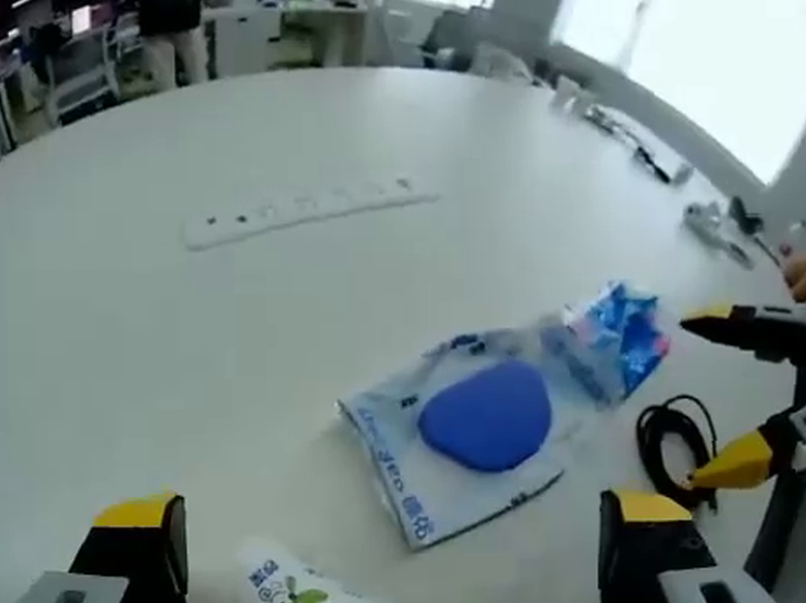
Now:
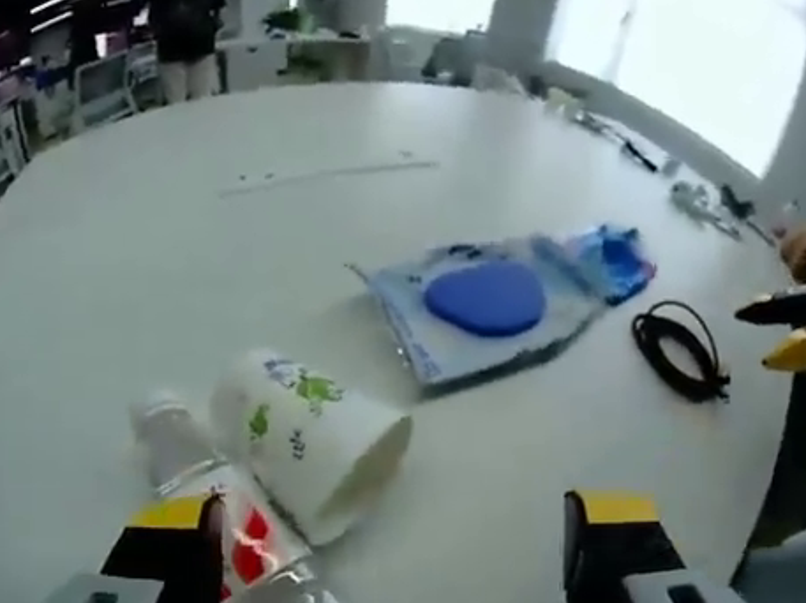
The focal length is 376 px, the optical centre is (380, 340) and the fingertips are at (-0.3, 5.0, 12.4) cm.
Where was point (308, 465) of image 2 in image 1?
out of view
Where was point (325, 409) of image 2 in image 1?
out of view
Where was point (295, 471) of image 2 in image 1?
out of view
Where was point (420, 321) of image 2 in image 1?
[413, 457]
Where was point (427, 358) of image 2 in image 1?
[419, 513]
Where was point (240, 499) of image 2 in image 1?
out of view
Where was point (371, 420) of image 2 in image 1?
out of view
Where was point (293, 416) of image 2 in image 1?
out of view
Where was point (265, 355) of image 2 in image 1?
[250, 558]
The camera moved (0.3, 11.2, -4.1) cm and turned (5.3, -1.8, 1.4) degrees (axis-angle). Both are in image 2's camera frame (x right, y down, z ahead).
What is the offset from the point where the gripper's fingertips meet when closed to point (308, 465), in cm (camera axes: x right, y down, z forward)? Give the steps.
In image 1: out of view, so can't triangulate
Depth ≈ 13.9 cm
Right of the camera ≈ -2.8 cm
Down from the camera ≈ 4.9 cm
From the fingertips = (right, down, depth) − fingertips = (-2.8, 4.9, 13.9) − (-0.3, 5.0, 12.4) = (-2.5, -0.1, 1.5) cm
Would closing now pinch that exact spot? maybe
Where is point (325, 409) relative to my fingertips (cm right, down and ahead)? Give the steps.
In image 1: out of view, so can't triangulate
Depth ≈ 15.1 cm
Right of the camera = (x − centre x) × depth ÷ focal length = (325 − 380) × 15.1 ÷ 376 = -2.2 cm
Down from the camera = (y − centre y) × depth ÷ focal length = (409 − 340) × 15.1 ÷ 376 = 2.8 cm
From the fingertips = (right, down, depth) − fingertips = (-2.2, 2.8, 15.1) − (-0.3, 5.0, 12.4) = (-1.9, -2.2, 2.7) cm
Would closing now pinch that exact spot? no
